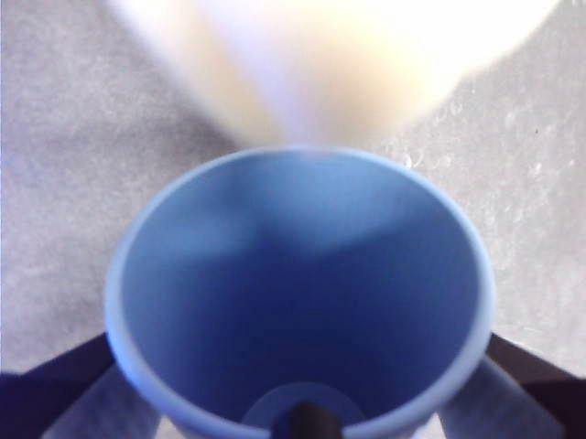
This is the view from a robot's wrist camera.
(1) How far does the camera sit from the spot at 112,208? Give it in inches. Reply in plain English.
Solution: From where the picture was taken, the spot at 112,208 is about 6.5 in away.
(2) the spot at 316,29 or the spot at 179,159 nearer to camera
Reply in plain English.
Solution: Of the spot at 316,29 and the spot at 179,159, the one in front from the camera's view is the spot at 179,159.
(3) For this image, determine the depth of the spot at 272,296. Give it in inches. Reply in plain English.
Solution: From the lens, the spot at 272,296 is about 5.2 in away.
(4) Looking at this photo, what's the depth of the spot at 488,26? Give it in inches. Reply in plain English.
Solution: The spot at 488,26 lies at roughly 12.1 in from the camera.
(5) please estimate depth for the spot at 144,61
Give it in inches. Reply in plain English.
Solution: From the viewpoint of this photo, the spot at 144,61 is 6.3 in away.
(6) Estimate the camera's range to the spot at 2,121. Give it in inches. Reply in plain English.
Solution: The spot at 2,121 is at a depth of 5.4 in.
(7) Taking depth into account, what's the distance between the spot at 272,296 and the spot at 2,121? Give it in inches. Reply in plain English.
Solution: The real-world distance between the spot at 272,296 and the spot at 2,121 is approximately 4.2 in.
